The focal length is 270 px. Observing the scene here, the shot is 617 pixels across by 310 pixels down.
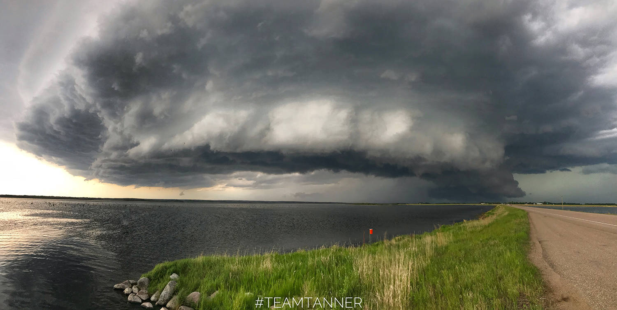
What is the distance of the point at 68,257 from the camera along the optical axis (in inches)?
1024

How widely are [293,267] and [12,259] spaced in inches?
1075

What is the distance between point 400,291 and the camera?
9758mm

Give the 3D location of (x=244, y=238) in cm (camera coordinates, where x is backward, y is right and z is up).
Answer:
(-4022, -947, -1234)

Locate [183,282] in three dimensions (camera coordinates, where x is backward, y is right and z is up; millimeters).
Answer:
(-15727, -7202, -7332)

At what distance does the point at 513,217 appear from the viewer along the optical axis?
4856cm

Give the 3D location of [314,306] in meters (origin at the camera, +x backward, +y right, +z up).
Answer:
(-9.64, 0.22, -5.34)

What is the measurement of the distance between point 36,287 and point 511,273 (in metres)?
26.7

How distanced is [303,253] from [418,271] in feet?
32.9

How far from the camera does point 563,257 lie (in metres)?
13.1

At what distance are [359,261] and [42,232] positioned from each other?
5220 cm

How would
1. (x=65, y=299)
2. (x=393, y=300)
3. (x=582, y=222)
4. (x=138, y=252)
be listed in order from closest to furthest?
(x=393, y=300) → (x=65, y=299) → (x=138, y=252) → (x=582, y=222)

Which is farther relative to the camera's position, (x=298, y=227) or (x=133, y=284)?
(x=298, y=227)

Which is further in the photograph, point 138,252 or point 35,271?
point 138,252

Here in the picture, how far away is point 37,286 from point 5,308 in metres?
3.81

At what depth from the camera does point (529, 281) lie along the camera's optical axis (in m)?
9.32

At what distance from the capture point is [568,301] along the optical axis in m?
7.85

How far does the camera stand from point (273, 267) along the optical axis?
15320 mm

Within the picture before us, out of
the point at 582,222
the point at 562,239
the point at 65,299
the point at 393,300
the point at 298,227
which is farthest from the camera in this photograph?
the point at 298,227

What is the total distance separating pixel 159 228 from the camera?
51.8 metres

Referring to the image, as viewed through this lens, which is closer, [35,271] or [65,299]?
[65,299]

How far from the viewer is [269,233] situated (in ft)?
155

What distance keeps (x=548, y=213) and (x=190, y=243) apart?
72.9 meters
